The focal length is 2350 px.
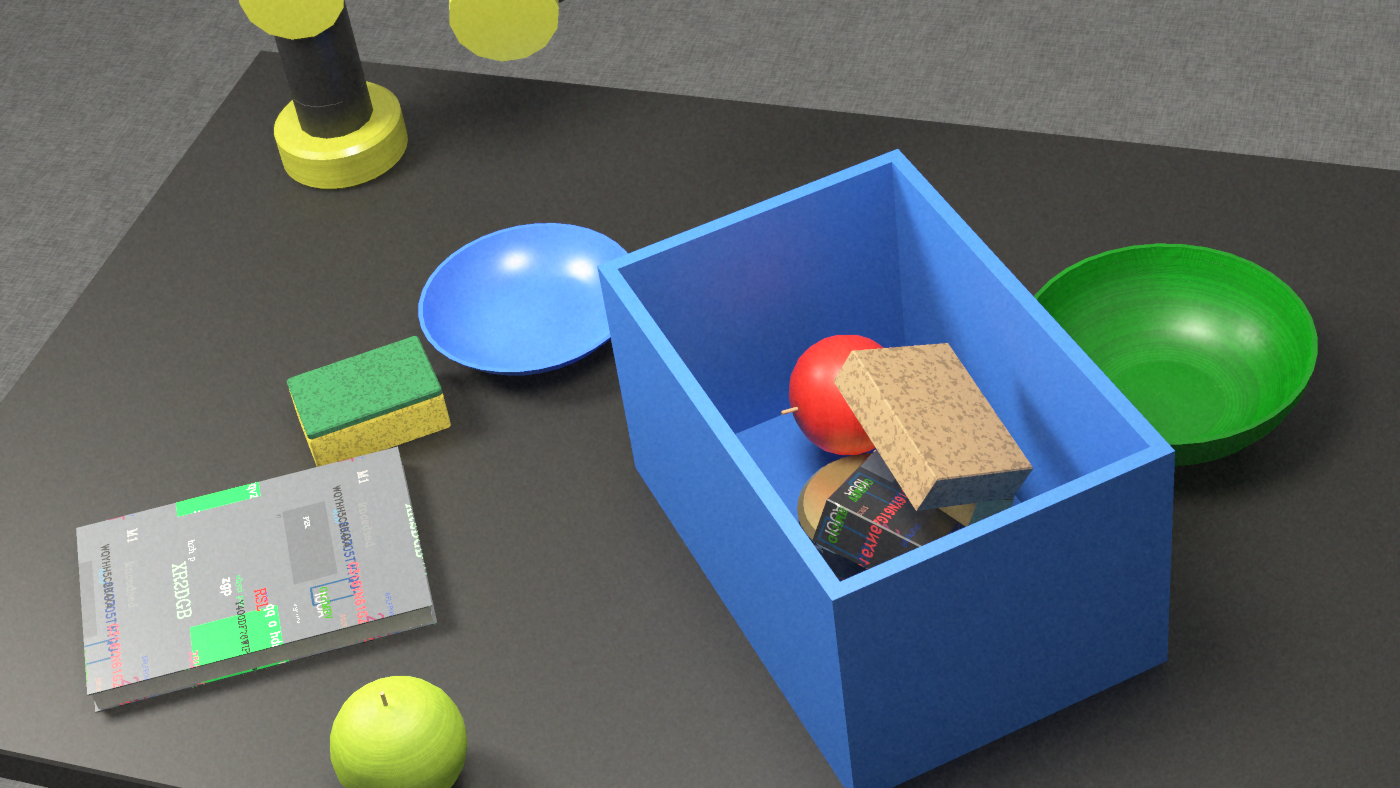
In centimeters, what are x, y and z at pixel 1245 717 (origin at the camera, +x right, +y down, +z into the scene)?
(30.1, 17.9, 129.7)

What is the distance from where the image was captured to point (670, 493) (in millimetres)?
1423

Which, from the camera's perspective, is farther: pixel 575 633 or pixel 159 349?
pixel 159 349

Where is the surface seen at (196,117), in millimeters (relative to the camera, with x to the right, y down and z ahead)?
(-720, -395, 3355)

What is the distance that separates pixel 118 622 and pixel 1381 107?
6.970 feet

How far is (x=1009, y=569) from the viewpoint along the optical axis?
1.215m

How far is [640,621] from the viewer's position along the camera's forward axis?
55.03 inches

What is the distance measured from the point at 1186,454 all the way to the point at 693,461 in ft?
0.965

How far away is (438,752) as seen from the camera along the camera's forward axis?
1279 mm

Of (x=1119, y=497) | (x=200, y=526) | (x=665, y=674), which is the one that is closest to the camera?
(x=1119, y=497)

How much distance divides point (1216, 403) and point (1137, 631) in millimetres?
224

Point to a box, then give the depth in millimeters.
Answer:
(932, 425), 1291 millimeters

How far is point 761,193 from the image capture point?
1.675 metres

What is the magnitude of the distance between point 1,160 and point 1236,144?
5.618 ft

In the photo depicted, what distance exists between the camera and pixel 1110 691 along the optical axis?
1321 millimetres

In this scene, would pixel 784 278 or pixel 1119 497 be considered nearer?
pixel 1119 497

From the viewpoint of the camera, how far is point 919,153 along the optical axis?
1687 millimetres

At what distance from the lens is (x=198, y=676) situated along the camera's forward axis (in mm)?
1398
